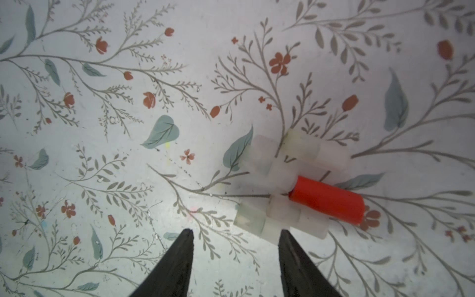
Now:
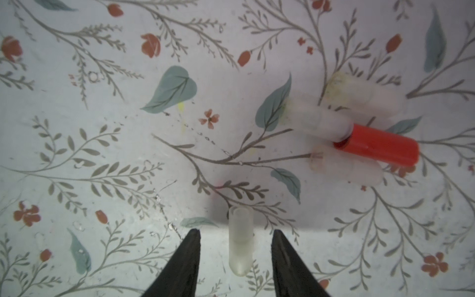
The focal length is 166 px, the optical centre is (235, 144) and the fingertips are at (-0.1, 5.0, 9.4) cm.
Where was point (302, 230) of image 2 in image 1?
[263, 262]
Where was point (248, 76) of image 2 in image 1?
[218, 125]
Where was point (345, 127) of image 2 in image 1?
[292, 178]
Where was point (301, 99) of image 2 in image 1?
[259, 148]
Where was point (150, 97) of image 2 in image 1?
[147, 137]
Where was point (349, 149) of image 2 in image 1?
[295, 199]
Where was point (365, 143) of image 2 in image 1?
[308, 195]
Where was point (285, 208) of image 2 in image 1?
[247, 239]
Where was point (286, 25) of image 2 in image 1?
[249, 86]
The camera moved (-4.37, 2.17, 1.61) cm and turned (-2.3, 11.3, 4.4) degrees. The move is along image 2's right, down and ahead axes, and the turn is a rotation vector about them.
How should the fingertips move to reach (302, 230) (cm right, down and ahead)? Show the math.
Match in image 1: (263, 262)
Lens distortion: small
Without the rotation = (263, 262) rotated by (2.3, -11.3, -4.4) degrees = (238, 249)
Parallax in x = 238 − 302 = -64 px
Pixels from centre = 238 − 235 = 3 px
Depth = (focal length × move right − pixels from centre × move ahead) ÷ parallax = (166 × (-4.37) − 3 × 1.61) ÷ (-64) = (-725.42 − 4.83) ÷ (-64) = -730.25 ÷ (-64) = 11.4 cm
Right of the camera ≈ 4.6 cm
Down from the camera ≈ 5.5 cm
Offset = (right, down, depth) − fingertips = (4.6, 5.5, 11.4) − (-0.1, 5.0, 9.4) = (4.7, 0.5, 2.0) cm
Between the fingers? maybe
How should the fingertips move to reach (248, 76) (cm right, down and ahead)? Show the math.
Match in image 1: (218, 125)
Lens distortion: small
Without the rotation = (218, 125) rotated by (2.3, -11.3, -4.4) degrees = (182, 120)
Parallax in x = 182 − 248 = -66 px
Pixels from centre = 182 − 235 = -53 px
Depth = (focal length × move right − pixels from centre × move ahead) ÷ parallax = (166 × (-4.37) − (-53) × 1.61) ÷ (-66) = (-725.42 − (-85.33)) ÷ (-66) = -640.09 ÷ (-66) = 9.7 cm
Right of the camera ≈ 0.7 cm
Down from the camera ≈ -3.7 cm
Offset = (right, down, depth) − fingertips = (0.7, -3.7, 9.7) − (-0.1, 5.0, 9.4) = (0.8, -8.7, 0.3) cm
Between the fingers? no
